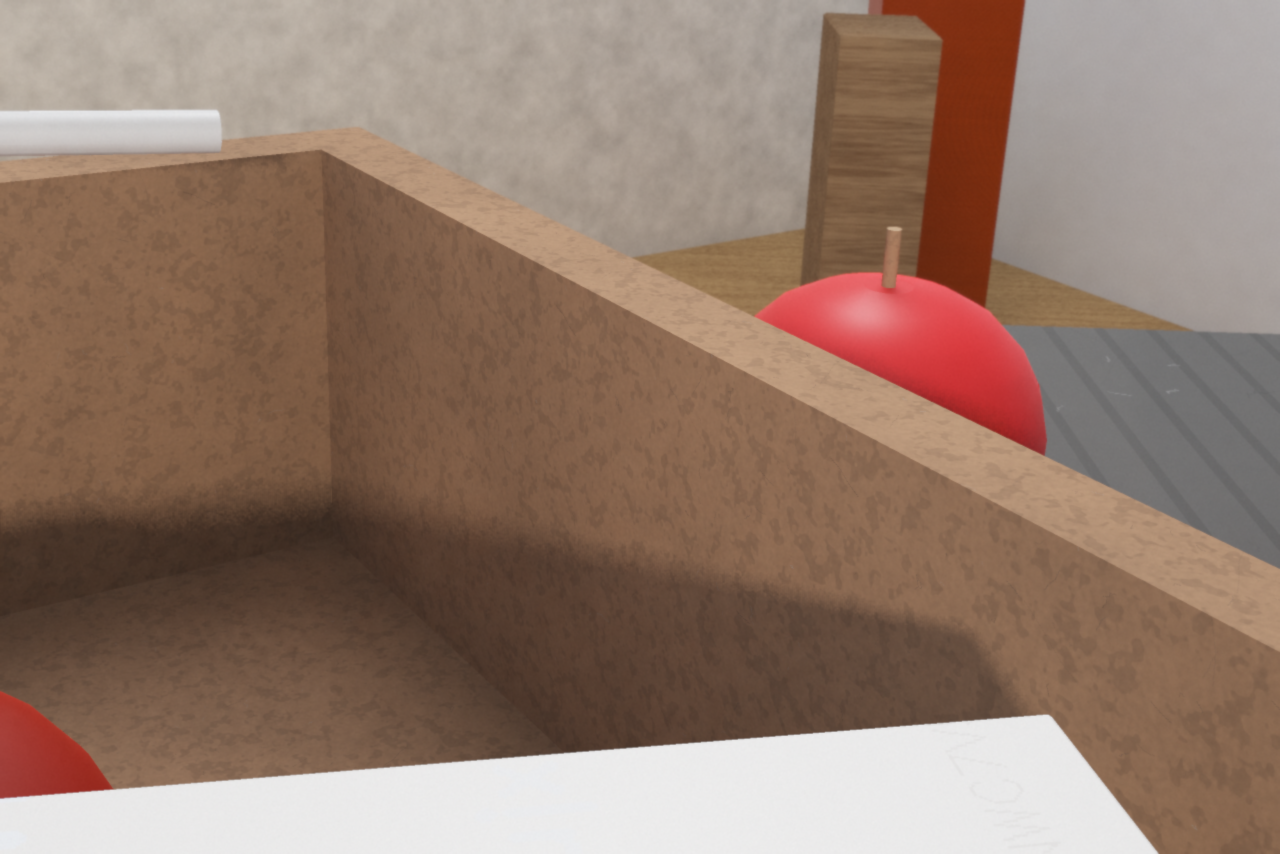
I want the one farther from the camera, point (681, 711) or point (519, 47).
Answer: point (519, 47)
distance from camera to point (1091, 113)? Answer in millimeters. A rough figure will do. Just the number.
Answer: 3448
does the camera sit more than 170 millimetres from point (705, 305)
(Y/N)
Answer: Y
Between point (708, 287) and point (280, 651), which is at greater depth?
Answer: point (708, 287)
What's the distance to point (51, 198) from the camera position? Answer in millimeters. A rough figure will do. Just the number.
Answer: 255
